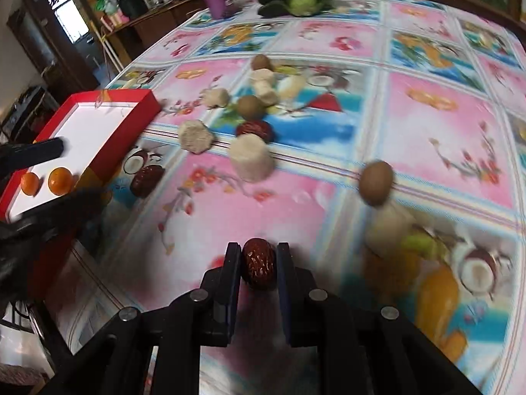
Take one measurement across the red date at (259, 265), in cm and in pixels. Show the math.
Real size ≈ 2.7 cm
Opposite edges: (258, 237), (260, 289)
Size in the image = √((260 − 258)² + (289 − 237)²) = 52 px
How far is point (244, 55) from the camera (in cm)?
27.2
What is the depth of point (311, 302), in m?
0.07
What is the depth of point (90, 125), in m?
0.28
